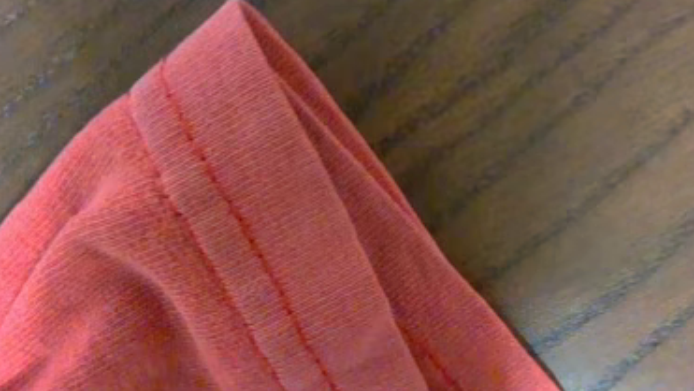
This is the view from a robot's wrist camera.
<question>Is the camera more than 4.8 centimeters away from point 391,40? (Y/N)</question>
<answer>Y</answer>
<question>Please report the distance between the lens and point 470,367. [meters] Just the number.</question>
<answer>0.090</answer>
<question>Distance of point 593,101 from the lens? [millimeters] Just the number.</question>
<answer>88</answer>
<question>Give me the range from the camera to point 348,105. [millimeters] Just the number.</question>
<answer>90</answer>
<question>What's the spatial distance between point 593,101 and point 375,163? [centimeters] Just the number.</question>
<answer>3.3</answer>
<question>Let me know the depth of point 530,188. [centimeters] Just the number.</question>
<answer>9.0</answer>
